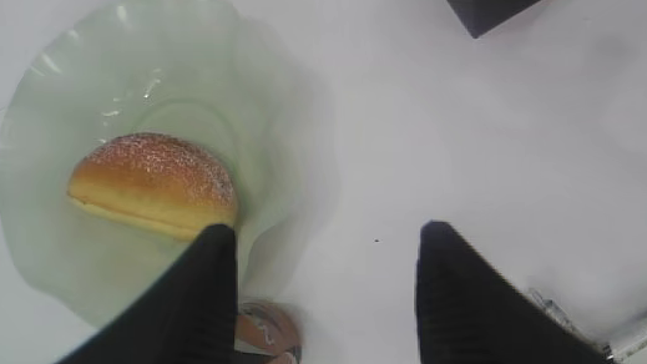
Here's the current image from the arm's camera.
Input: In the robot's view, is the bread wider than 1 inch?
Output: Yes.
Input: With respect to the bread, does the plate at (170, 64) appear down or up in the frame?
Output: Up.
Input: Which side of the image should the bread move toward to become horizontally centred?
Output: Right.
